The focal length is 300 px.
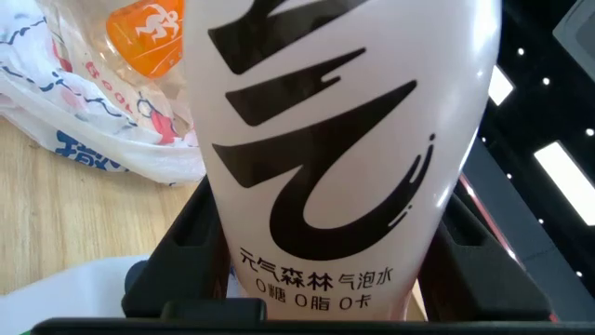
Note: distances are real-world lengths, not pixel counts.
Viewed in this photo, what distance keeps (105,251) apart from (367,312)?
0.179 m

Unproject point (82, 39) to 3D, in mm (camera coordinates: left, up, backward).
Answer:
(191, 116, -271)

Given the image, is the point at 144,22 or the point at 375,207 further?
the point at 144,22

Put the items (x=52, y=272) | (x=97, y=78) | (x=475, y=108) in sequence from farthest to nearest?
(x=97, y=78), (x=52, y=272), (x=475, y=108)

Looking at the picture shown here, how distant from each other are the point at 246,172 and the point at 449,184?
0.044 metres

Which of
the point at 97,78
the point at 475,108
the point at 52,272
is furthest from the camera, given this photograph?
the point at 97,78

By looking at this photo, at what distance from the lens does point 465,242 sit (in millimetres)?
84

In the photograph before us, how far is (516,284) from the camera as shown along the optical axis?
0.069 meters

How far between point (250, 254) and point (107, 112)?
0.152 metres

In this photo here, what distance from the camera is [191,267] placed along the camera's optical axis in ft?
0.241

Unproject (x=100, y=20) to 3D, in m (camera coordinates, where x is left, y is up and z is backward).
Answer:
(0.192, 0.147, -0.299)

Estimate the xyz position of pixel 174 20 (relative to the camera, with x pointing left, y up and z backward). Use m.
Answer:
(0.113, 0.139, -0.282)

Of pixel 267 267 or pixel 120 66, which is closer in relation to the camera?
pixel 267 267

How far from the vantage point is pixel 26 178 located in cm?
16.7

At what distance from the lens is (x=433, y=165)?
0.198 feet

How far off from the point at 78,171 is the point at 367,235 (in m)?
0.209

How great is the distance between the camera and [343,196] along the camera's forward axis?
0.061 meters

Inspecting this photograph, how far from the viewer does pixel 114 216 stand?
21.3cm

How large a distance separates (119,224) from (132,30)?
184mm

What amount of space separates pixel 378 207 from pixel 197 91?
0.043m

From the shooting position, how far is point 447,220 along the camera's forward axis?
0.090 m

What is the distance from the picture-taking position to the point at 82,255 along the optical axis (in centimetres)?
17.7

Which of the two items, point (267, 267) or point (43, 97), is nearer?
point (267, 267)
